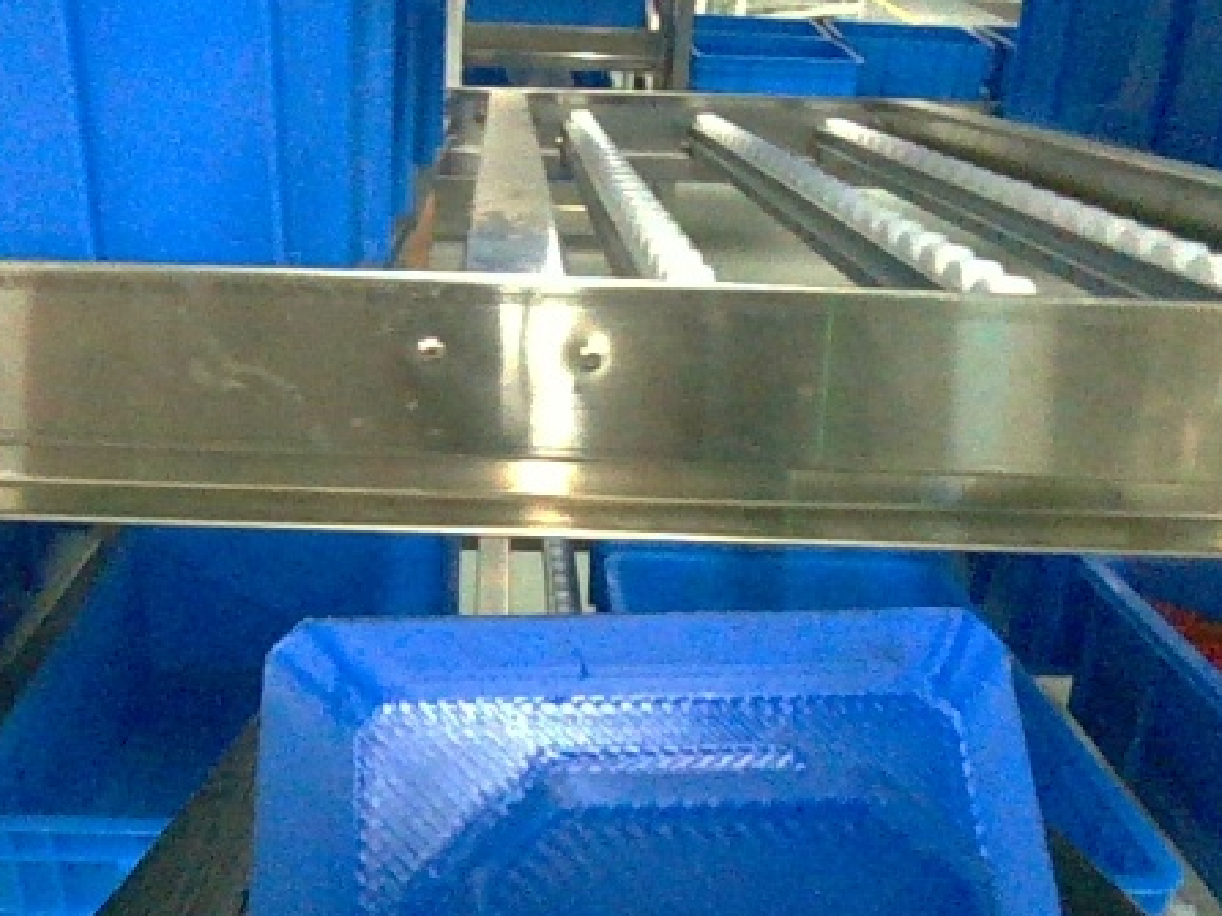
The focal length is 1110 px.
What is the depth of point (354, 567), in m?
1.098
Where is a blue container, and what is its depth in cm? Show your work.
Location: (542, 832)
Opposite edges: (258, 847), (1042, 847)
Apparent size = 1042 - 258 = 784 px
True size ≈ 4.4 cm
Depth = focal length × true size / apparent size = 1110 × 4.4 / 784 = 6.2 cm
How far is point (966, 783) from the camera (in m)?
0.061
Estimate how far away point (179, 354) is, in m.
0.366
